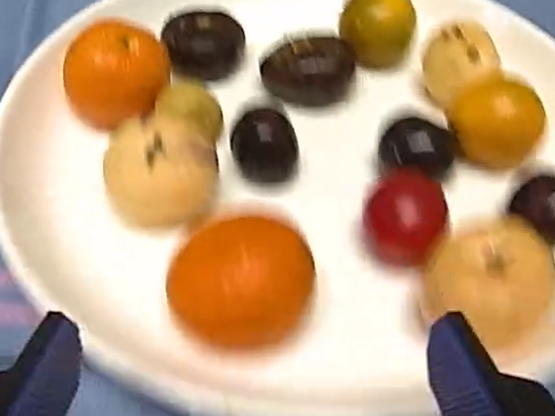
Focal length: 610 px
For an observer opposite the camera and looking at it, does the small yellow-green fruit near (190, 110) appear to the right of the wrinkled dark brown fruit near (309, 68)? yes
Two claims: the small yellow-green fruit near (190, 110) is to the left of the wrinkled dark brown fruit near (309, 68), or the small yellow-green fruit near (190, 110) is to the right of the wrinkled dark brown fruit near (309, 68), from the camera's view. Which direction appears in the false claim: right or left? right
